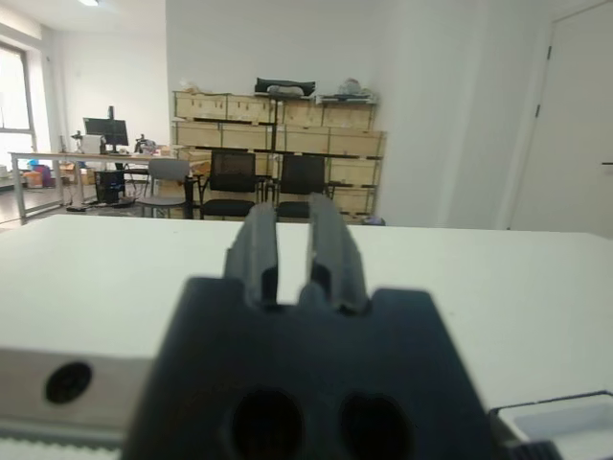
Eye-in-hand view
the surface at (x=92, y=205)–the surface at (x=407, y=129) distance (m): 3.47
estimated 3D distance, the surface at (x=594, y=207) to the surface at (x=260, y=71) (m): 2.89
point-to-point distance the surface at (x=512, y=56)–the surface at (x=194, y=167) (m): 2.84
